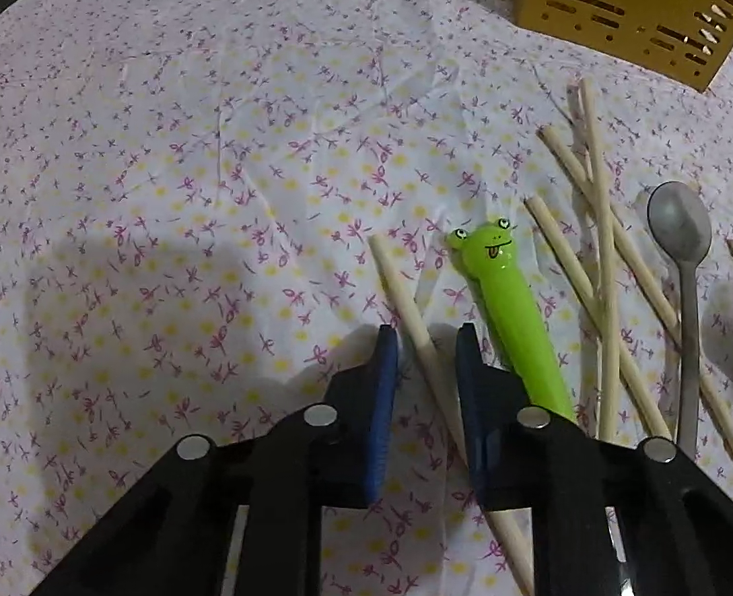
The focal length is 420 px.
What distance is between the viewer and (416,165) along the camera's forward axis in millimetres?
155

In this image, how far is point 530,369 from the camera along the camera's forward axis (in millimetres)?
121

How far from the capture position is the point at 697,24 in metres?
0.153

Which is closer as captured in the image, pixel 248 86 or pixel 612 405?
pixel 612 405

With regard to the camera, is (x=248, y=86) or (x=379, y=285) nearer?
(x=379, y=285)

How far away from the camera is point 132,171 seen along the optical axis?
0.151 m

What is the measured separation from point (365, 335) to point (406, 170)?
0.219ft

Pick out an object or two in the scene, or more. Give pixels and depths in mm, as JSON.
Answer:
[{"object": "green frog-handled utensil", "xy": [509, 306], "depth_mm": 127}, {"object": "metal spoon", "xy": [682, 238], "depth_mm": 139}]

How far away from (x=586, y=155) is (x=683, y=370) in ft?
0.343

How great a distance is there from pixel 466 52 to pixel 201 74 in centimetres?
13.7

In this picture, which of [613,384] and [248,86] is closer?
[613,384]

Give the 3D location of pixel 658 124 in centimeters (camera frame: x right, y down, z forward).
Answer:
(15.9, -9.1, 17.2)

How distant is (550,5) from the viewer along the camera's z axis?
0.184 m

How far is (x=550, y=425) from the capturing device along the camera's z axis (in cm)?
7.5

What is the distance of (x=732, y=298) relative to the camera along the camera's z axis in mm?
135

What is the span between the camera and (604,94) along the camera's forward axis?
0.178 m

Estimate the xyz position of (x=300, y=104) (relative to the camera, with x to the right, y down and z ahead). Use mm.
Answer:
(-31, -83, 166)

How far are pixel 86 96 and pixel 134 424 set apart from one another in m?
0.172
